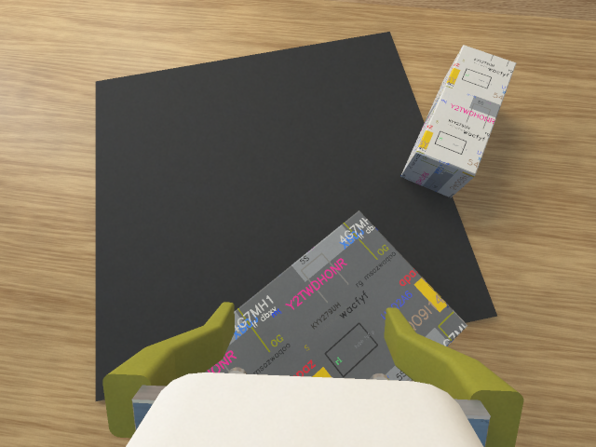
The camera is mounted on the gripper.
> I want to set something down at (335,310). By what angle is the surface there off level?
about 0°
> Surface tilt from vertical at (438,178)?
about 0°
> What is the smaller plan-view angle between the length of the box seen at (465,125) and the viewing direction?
about 30°
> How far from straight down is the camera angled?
about 18°
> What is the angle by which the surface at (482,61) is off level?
about 0°
